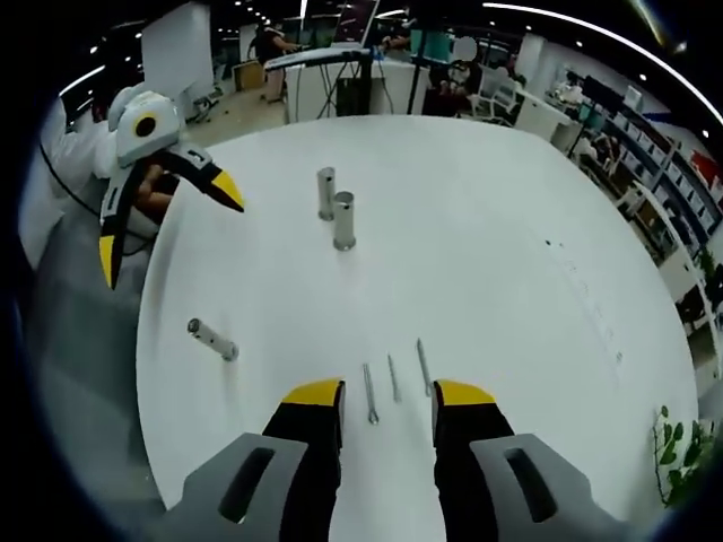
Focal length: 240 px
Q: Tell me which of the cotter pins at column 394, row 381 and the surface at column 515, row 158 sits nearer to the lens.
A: cotter pins at column 394, row 381
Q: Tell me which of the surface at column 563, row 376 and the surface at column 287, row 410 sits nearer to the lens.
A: surface at column 287, row 410
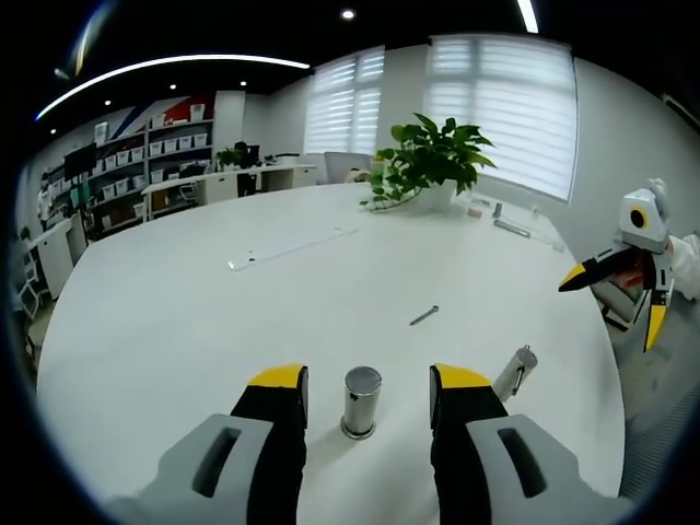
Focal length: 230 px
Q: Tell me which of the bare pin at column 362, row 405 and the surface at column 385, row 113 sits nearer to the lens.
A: bare pin at column 362, row 405
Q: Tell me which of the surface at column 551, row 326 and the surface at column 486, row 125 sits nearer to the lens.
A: surface at column 551, row 326
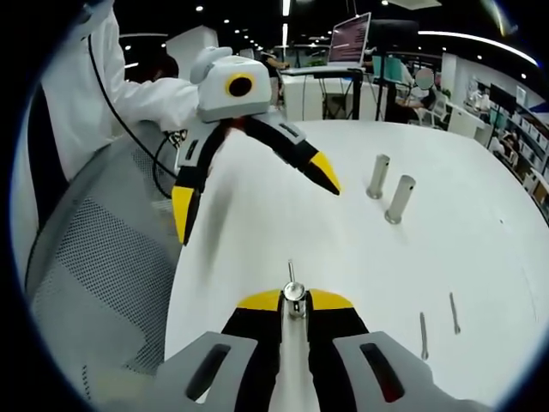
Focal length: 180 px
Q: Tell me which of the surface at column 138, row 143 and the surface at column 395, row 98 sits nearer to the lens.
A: surface at column 138, row 143
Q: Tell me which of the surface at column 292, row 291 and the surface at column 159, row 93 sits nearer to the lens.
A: surface at column 292, row 291
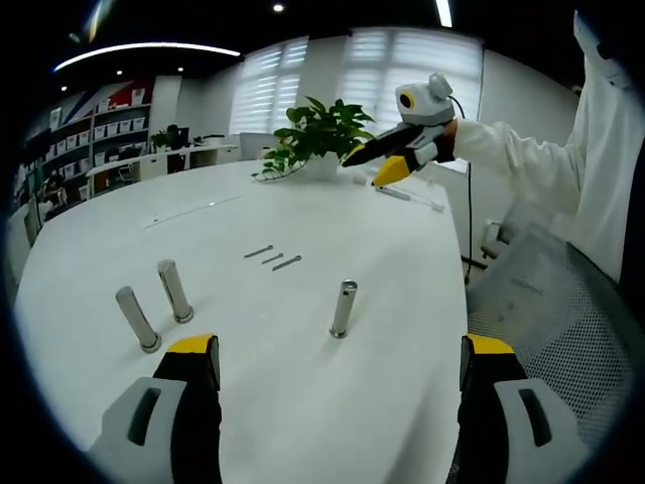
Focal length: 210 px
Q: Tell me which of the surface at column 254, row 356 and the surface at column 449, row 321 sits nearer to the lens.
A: surface at column 254, row 356
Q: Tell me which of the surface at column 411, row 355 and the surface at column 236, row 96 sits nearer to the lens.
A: surface at column 411, row 355
